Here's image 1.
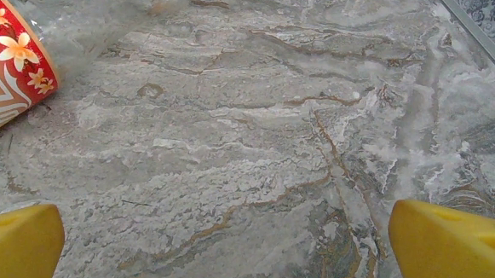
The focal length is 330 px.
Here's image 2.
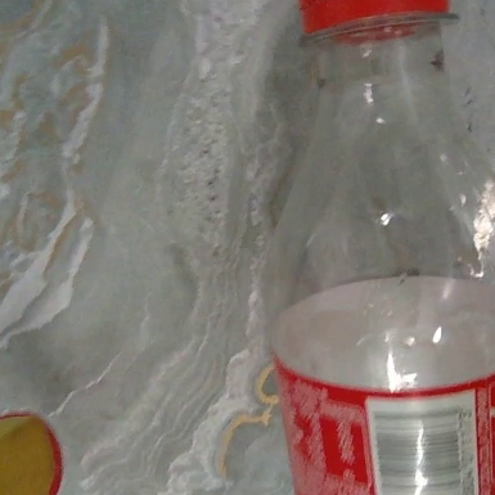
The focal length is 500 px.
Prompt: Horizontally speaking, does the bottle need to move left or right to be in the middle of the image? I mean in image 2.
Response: left

